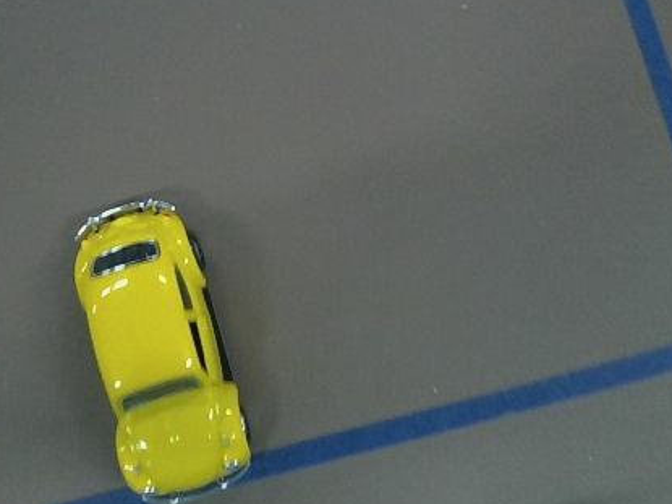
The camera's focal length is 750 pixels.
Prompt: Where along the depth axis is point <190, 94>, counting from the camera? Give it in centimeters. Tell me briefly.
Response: Estimated at 31.5cm.

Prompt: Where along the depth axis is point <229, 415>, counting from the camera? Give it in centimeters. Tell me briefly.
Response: Estimated at 28.0cm.

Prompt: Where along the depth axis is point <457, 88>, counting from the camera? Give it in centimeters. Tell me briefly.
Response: Estimated at 31.6cm.

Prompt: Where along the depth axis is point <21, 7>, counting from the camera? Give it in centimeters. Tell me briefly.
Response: Estimated at 31.9cm.

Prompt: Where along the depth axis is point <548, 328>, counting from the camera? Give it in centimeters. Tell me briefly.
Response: Estimated at 30.4cm.

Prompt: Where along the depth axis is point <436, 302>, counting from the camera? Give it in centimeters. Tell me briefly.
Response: Estimated at 30.5cm.

